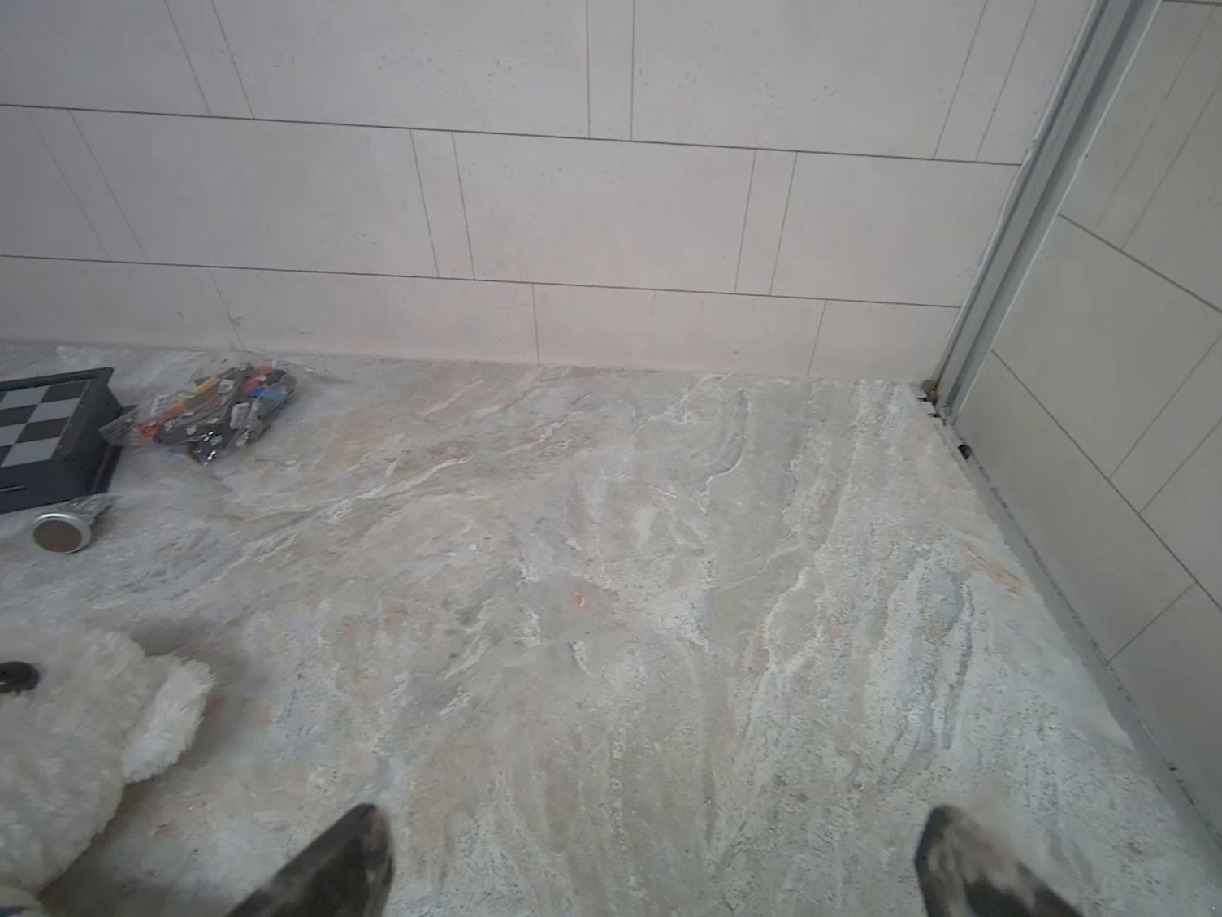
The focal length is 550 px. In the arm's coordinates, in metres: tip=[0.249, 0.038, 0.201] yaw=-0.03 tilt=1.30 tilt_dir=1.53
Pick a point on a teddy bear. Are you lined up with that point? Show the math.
Teddy bear: pixel (35, 716)
Going straight down, the gripper lands: below the picture
Offset right in the picture: about -0.254 m
Offset up in the picture: about 0.089 m
Picture right, in the arm's axes = (cos(yaw), sin(yaw)) = (cos(-0.03), sin(-0.03)) = (1.000, -0.030)
Picture up, in the arm's axes = (-sin(yaw), cos(yaw)) = (0.030, 1.000)
Move = offset right * picture right + offset up * picture up = -0.254 * (1.000, -0.030) + 0.089 * (0.030, 1.000) = (-0.251, 0.097) m
Goal = tip + move = (0.249, 0.038) + (-0.251, 0.097) = (-0.002, 0.135) m
Distance to move = sqrt((-0.251)^2 + 0.097^2) = 0.269 m
Lined up (within 0.02 m)? 0.269 >= 0.02, so no
